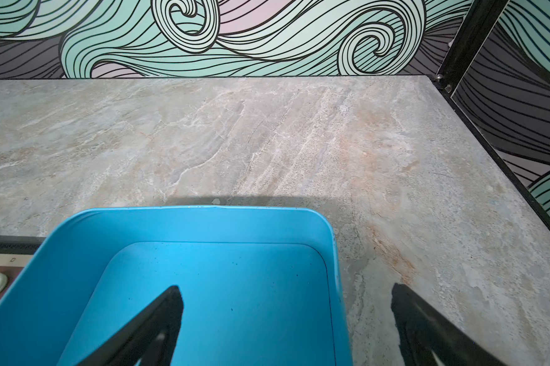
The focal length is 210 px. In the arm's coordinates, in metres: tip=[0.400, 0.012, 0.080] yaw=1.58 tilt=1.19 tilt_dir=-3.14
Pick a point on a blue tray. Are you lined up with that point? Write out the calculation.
Blue tray: pixel (205, 224)
Going straight down, the gripper lands at: (283, 324)
Gap right in the image ≈ -0.059 m
Gap up in the image ≈ 0.057 m
Image right, in the arm's axes = (cos(yaw), sin(yaw)) = (cos(1.58), sin(1.58)) = (-0.009, 1.000)
Image up, in the arm's axes = (-sin(yaw), cos(yaw)) = (-1.000, -0.009)
Move = gap right · image right + gap up · image up = -0.059 · (-0.009, 1.000) + 0.057 · (-1.000, -0.009) = (-0.056, -0.060) m
New position = tip + move = (0.400, 0.012) + (-0.056, -0.060) = (0.344, -0.048) m
Distance to move = √((-0.056)² + (-0.060)²) = 0.082 m
Lined up (within 0.02 m)? 0.082 ≥ 0.02, so no
